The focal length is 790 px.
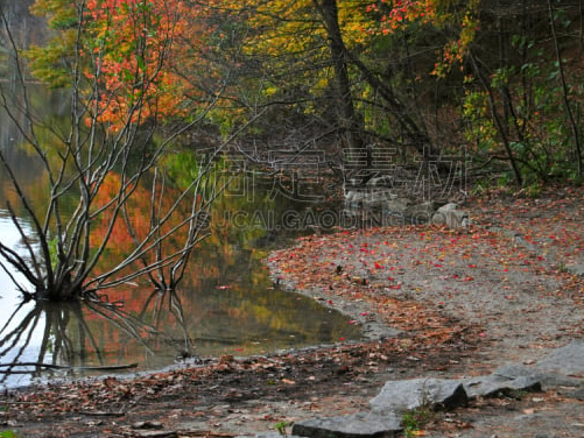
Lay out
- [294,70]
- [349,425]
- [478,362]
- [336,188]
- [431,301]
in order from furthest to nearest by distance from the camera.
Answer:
[336,188] > [294,70] > [431,301] > [478,362] > [349,425]

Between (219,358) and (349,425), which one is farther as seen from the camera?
(219,358)

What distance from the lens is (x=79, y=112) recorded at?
34.9ft

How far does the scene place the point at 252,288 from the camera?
34.7 feet

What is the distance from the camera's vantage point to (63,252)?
9.94 metres

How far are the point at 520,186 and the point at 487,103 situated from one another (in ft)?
7.08

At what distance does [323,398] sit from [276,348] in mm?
2270

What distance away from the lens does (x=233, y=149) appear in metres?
20.1

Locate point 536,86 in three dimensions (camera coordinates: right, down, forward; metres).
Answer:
(4.90, -2.65, 15.58)

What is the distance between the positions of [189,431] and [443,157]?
1185 cm

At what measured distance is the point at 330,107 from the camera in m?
16.6

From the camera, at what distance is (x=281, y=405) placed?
564 centimetres

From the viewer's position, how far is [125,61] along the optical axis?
38.3ft

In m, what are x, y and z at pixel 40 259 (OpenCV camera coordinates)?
(-3.76, 0.60, 12.10)

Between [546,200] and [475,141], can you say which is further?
[475,141]

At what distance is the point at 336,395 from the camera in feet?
19.1

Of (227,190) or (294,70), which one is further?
(227,190)

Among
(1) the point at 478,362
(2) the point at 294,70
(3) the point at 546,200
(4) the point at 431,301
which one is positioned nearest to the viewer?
(1) the point at 478,362

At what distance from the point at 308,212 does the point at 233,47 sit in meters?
3.80

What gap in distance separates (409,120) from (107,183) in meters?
9.80

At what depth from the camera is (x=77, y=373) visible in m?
7.51

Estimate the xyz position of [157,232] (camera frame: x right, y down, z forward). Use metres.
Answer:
(-2.19, 0.22, 13.13)

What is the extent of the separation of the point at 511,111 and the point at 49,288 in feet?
30.0
